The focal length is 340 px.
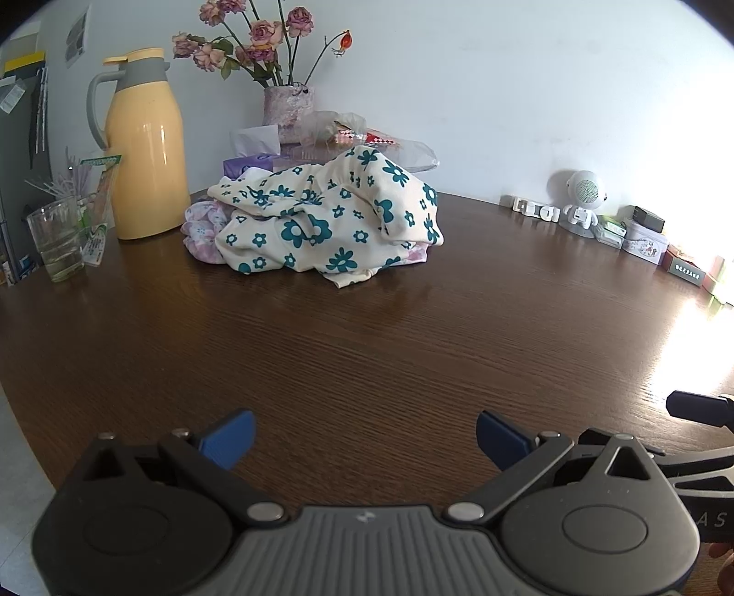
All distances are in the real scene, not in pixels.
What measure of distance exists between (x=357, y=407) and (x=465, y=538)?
0.155 meters

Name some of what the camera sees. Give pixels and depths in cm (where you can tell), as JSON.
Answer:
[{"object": "white robot figurine", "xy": [583, 201], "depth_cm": 53.0}, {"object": "brown wooden table", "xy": [367, 349], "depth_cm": 24.9}, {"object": "yellow thermos jug", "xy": [141, 147], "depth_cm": 36.3}, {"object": "pale pink-purple cloth", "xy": [202, 233], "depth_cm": 34.4}, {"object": "glass", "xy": [57, 238]}]

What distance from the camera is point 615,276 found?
407 mm

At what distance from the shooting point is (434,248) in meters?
0.419

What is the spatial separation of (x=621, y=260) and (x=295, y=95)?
2.479 feet

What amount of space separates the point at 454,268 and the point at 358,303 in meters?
0.135

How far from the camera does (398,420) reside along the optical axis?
196 mm

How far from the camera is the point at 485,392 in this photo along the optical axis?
0.217 meters

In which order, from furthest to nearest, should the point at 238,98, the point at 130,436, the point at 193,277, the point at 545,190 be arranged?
the point at 238,98, the point at 545,190, the point at 193,277, the point at 130,436

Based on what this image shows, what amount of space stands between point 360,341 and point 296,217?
160mm

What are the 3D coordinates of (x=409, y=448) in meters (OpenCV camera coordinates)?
(0.024, 0.066, 0.180)

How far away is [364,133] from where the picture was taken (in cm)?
49.8

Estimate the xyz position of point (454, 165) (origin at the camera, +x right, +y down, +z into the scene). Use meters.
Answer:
(0.197, -0.363, 0.670)

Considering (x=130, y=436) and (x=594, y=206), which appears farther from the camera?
(x=594, y=206)

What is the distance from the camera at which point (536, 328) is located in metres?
0.281

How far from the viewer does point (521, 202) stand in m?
0.616

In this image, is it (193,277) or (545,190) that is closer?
(193,277)

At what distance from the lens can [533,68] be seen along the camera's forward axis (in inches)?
18.56
